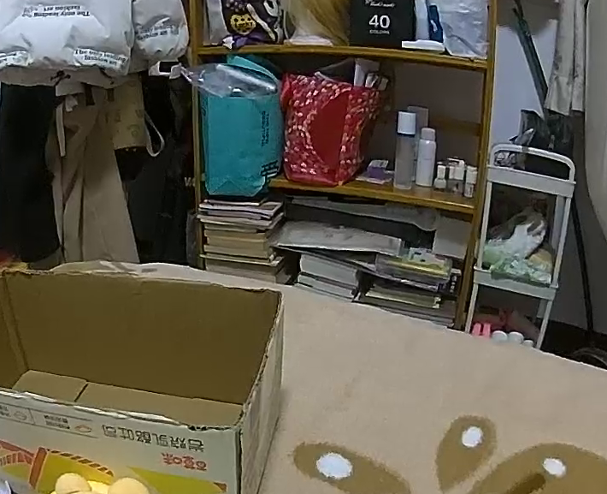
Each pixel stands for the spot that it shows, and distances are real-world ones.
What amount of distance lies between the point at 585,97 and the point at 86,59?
42.45 inches

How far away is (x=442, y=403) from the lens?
0.45 meters

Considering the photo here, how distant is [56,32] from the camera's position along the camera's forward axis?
896 millimetres

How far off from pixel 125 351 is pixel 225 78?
90.8 centimetres

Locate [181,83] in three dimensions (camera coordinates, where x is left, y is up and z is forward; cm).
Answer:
(31.9, 45.9, 138.3)

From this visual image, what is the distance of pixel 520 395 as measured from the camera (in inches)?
18.62

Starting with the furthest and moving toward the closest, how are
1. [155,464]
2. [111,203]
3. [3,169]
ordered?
[111,203]
[3,169]
[155,464]

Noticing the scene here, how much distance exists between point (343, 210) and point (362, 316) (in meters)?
0.70

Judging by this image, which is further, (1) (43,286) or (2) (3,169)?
(2) (3,169)

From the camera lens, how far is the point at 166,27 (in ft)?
3.64

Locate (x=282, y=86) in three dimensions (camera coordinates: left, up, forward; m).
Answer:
(0.041, 0.380, 1.203)

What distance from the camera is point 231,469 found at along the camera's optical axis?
255 mm

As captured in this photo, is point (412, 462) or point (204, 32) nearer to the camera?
point (412, 462)

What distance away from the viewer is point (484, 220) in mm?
1121

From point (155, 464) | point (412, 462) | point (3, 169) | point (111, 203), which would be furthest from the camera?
point (111, 203)

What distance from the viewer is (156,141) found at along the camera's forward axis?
1.36 meters

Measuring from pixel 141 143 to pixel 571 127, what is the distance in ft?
3.37

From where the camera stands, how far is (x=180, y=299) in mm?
383

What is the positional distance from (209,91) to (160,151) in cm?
28.8

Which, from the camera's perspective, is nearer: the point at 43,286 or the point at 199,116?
the point at 43,286

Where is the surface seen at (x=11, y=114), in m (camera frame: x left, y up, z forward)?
(0.681, 0.349, 1.107)

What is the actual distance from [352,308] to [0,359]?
40.0cm

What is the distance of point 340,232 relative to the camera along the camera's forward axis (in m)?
1.30
